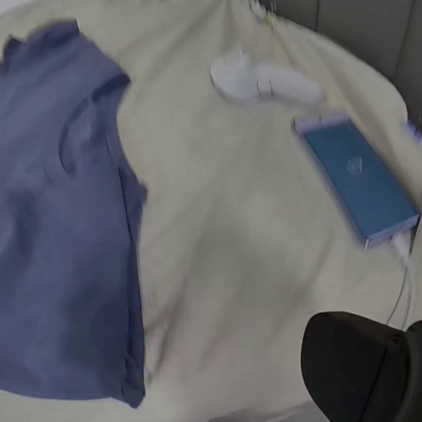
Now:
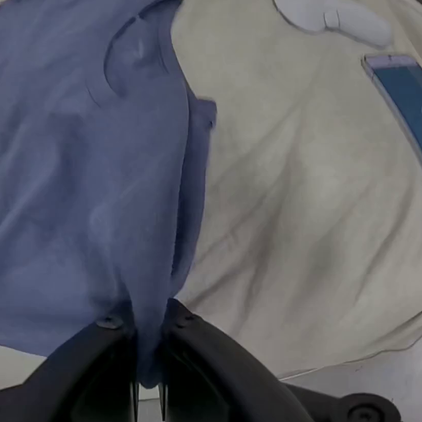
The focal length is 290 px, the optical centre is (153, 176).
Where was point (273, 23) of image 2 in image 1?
[209, 98]
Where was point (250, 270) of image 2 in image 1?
[167, 323]
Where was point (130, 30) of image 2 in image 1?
[83, 113]
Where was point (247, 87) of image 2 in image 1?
[177, 163]
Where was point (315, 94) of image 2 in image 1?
[239, 165]
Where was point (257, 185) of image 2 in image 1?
[176, 252]
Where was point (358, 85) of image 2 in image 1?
[283, 150]
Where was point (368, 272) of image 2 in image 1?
[280, 323]
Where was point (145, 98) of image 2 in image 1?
[88, 177]
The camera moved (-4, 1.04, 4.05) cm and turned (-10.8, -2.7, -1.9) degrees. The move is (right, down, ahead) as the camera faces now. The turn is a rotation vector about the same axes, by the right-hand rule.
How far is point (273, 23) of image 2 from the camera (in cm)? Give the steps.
Same point in image 1: (209, 98)
Lens distortion: too large to triangulate
Depth by eye ≈ 25.1 cm
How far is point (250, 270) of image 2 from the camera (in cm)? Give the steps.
Same point in image 1: (167, 323)
Lens distortion: too large to triangulate
Depth by eye ≈ 15.5 cm
